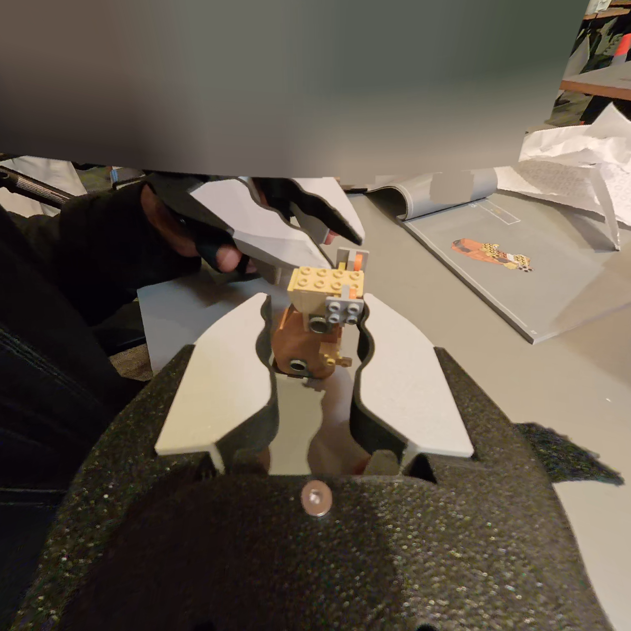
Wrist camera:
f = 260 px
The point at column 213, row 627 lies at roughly 3.8 centimeters from the camera.
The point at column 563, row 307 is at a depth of 22.2 centimeters.
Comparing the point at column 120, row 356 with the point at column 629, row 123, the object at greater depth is the point at column 120, row 356.
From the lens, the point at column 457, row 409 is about 7.1 centimeters away.
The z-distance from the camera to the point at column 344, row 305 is 12.0 centimeters.
